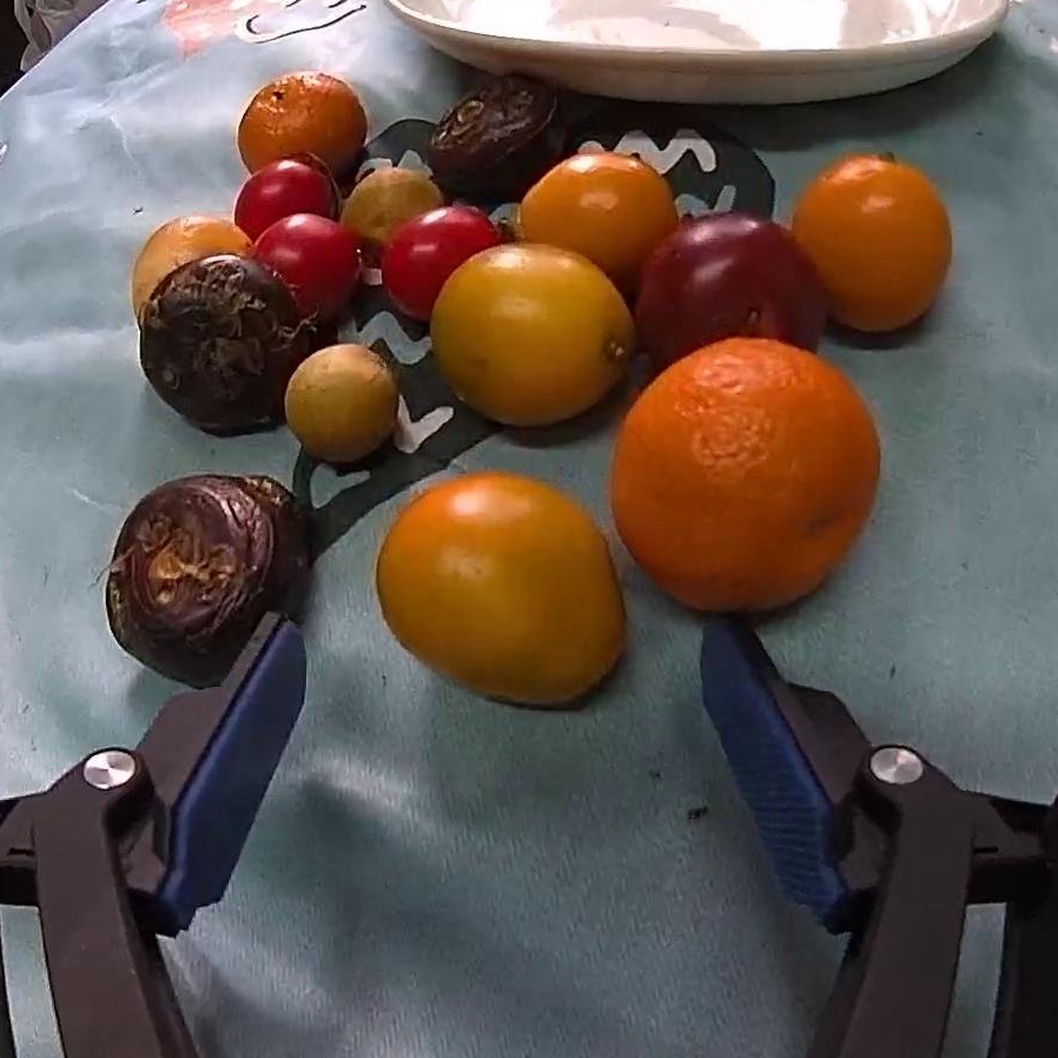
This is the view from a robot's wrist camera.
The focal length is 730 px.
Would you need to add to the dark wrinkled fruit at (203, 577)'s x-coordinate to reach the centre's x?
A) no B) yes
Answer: B
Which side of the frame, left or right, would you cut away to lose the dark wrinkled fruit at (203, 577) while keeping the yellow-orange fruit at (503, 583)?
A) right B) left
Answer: B
